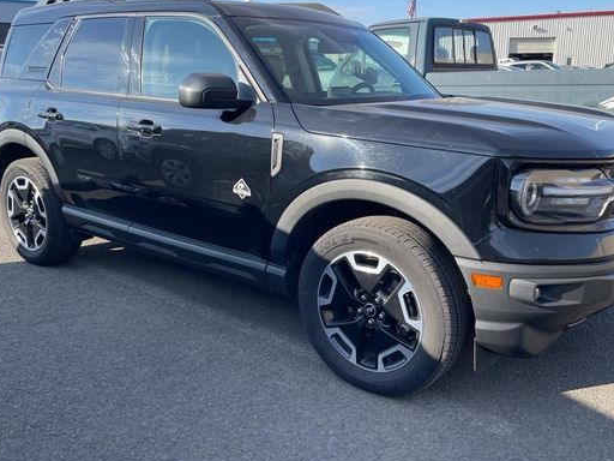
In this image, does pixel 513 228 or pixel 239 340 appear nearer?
pixel 513 228

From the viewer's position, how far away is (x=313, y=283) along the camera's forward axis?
3.02 m

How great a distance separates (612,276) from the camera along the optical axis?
2.46 m

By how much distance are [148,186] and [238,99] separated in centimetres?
94

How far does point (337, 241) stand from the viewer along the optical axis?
2888 mm

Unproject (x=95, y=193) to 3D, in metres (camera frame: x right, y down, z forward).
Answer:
(-1.43, -0.25, 4.10)

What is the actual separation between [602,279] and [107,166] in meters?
2.95

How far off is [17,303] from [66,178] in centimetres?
90

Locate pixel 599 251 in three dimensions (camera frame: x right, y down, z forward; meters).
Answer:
(1.20, 0.09, 2.44)

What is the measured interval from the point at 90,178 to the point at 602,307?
3.19 m

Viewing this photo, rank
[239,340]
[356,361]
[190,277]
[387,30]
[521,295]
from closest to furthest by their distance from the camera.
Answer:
[521,295]
[356,361]
[239,340]
[190,277]
[387,30]

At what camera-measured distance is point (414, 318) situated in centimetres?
275

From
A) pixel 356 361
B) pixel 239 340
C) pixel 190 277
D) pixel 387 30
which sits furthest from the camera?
pixel 387 30

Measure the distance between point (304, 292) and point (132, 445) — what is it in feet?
3.44

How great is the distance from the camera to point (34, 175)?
448 centimetres

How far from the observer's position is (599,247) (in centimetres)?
244

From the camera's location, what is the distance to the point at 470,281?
2494mm

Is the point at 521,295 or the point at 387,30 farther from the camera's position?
the point at 387,30

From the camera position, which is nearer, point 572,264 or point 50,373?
point 572,264

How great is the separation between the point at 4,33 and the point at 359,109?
39.7m

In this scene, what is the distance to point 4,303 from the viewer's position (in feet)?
13.3

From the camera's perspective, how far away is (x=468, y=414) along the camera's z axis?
277 cm

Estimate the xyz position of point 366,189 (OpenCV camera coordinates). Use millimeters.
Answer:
(270, -188, 2710)
